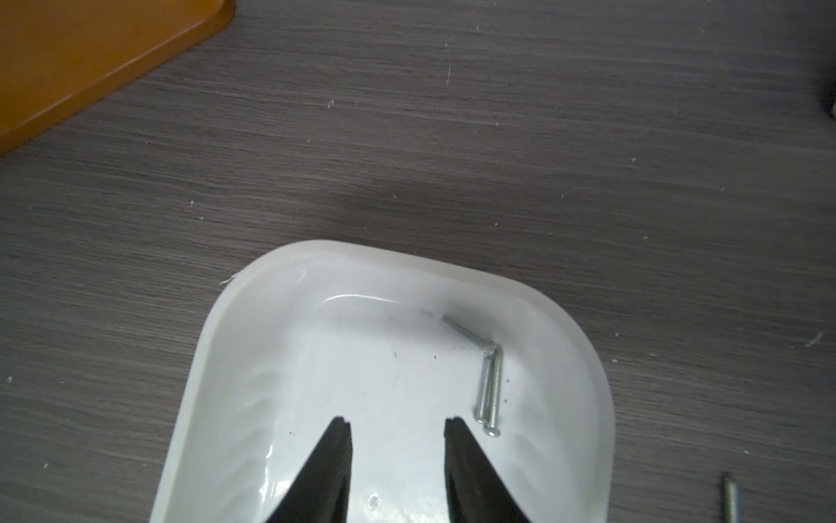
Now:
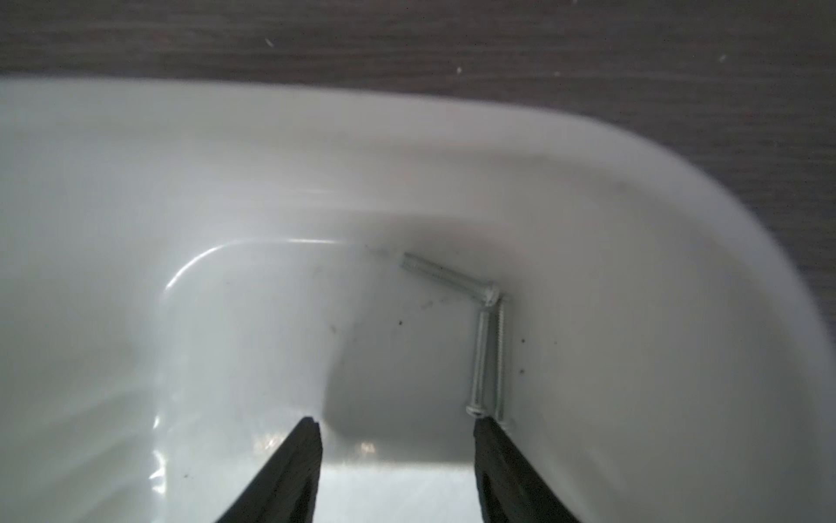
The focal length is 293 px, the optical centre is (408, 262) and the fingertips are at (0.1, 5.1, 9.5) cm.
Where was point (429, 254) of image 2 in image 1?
[457, 319]
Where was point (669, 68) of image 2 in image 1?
[615, 239]
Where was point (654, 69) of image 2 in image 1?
[606, 238]
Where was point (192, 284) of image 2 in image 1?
[320, 314]
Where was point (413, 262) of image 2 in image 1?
[448, 323]
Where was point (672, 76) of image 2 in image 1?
[617, 243]
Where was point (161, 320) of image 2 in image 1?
[299, 332]
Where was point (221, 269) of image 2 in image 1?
[337, 308]
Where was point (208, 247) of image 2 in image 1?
[333, 295]
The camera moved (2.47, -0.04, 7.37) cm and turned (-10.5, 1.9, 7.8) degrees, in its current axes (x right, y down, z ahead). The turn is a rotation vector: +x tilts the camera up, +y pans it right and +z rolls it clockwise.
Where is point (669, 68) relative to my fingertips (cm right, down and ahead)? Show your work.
Match in image 1: (615, 239)
Lens distortion: small, but non-square pixels can throw off triangulation
Depth by eye ≈ 9.9 cm
Right of the camera ≈ 8.9 cm
Down from the camera ≈ -6.2 cm
From the fingertips = (right, down, depth) - fingertips = (8.9, -6.2, 9.9) - (0.1, 5.1, 9.5) = (8.8, -11.3, 0.4) cm
Would the fingertips close on that exact spot? no
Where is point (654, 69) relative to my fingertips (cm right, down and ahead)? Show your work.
Match in image 1: (606, 238)
Lens distortion: small, but non-square pixels can throw off triangulation
Depth by eye ≈ 9.9 cm
Right of the camera ≈ 8.4 cm
Down from the camera ≈ -6.1 cm
From the fingertips = (right, down, depth) - fingertips = (8.4, -6.1, 9.9) - (0.1, 5.1, 9.5) = (8.3, -11.2, 0.4) cm
Would the fingertips close on that exact spot? no
